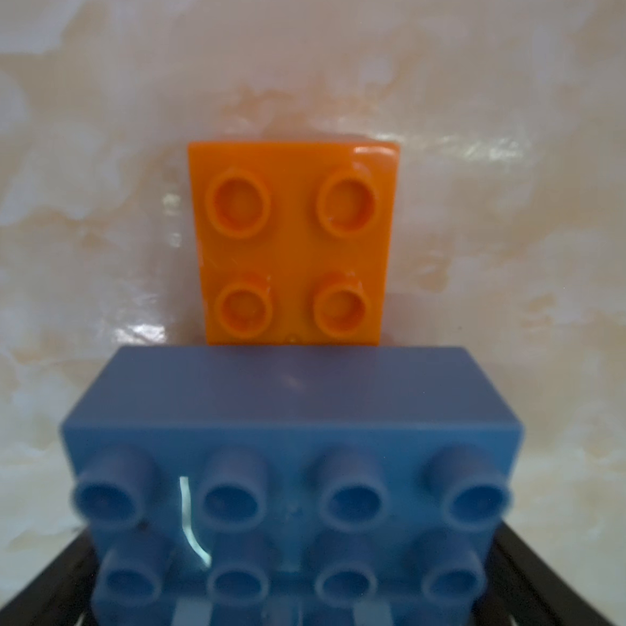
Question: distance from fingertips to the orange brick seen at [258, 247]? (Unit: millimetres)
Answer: 67mm

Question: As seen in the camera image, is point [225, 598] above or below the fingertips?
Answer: below

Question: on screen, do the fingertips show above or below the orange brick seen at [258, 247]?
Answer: below

